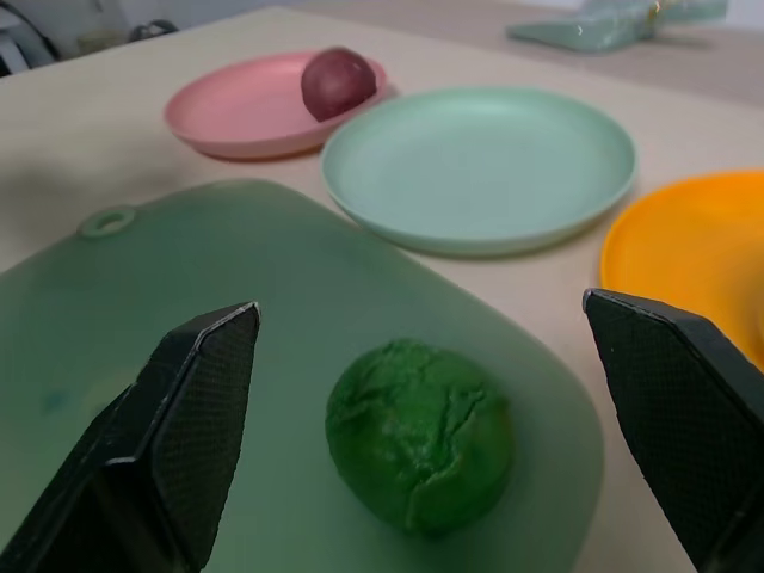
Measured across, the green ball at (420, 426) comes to 56 mm.
